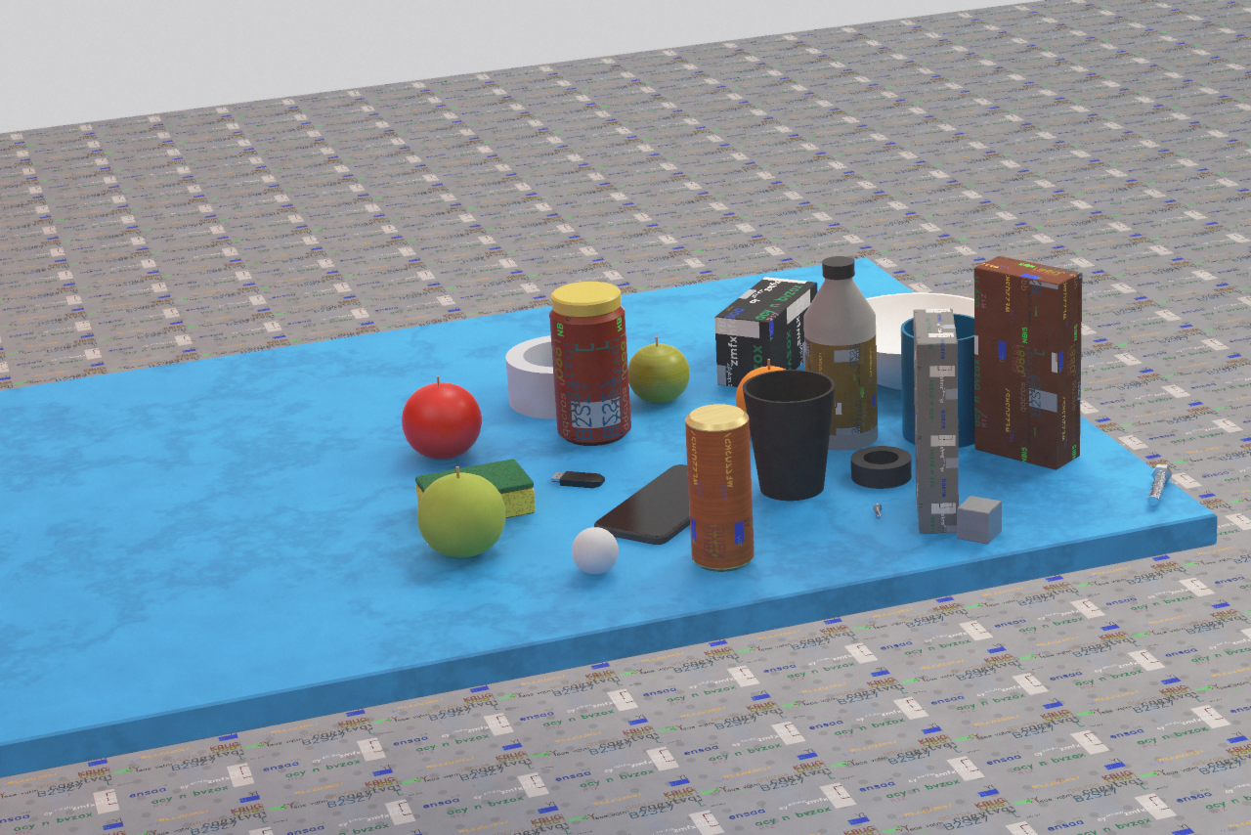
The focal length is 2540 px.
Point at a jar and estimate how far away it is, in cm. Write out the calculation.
Pixel: (589, 363)
Edges: (585, 281), (594, 445)
Size in pixels = sqrt((594 - 585)^2 + (445 - 281)^2) = 164 px
Real size: about 15.5 cm
Distance = focal length * real size / size in pixels = 2540 * 15.5 / 164 = 240.1 cm
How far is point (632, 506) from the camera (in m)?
2.25
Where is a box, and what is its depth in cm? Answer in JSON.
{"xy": [762, 329], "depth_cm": 249.8}
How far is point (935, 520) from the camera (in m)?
2.18
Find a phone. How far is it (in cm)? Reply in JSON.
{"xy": [653, 509], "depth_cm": 224.4}
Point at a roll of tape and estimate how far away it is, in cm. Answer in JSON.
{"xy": [881, 466], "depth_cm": 227.9}
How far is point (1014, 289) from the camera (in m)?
2.27
